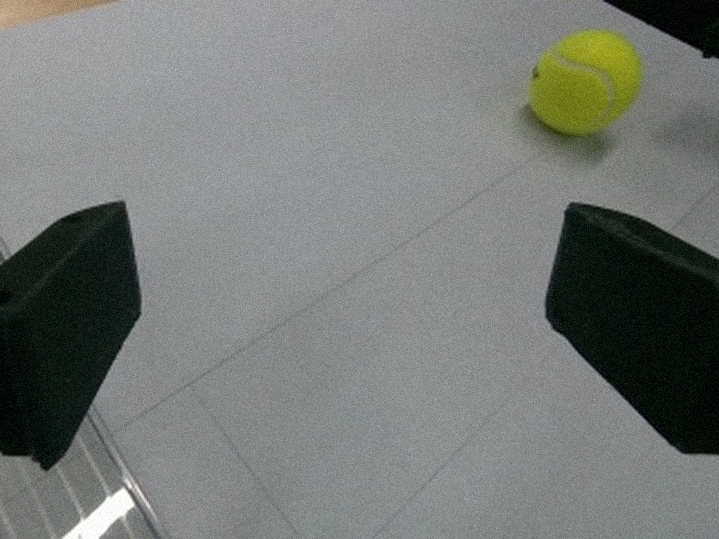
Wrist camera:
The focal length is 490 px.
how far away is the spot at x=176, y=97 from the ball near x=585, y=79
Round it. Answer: 26cm
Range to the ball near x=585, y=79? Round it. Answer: 32cm
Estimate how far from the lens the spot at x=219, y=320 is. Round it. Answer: 22cm
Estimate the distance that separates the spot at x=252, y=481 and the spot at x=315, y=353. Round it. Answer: 6cm
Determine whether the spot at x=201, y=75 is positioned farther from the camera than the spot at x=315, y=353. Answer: Yes
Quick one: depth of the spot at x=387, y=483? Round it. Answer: 19cm
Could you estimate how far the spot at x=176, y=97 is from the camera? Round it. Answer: 31cm
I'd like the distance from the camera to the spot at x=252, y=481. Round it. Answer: 18cm
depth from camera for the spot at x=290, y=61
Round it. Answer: 35cm
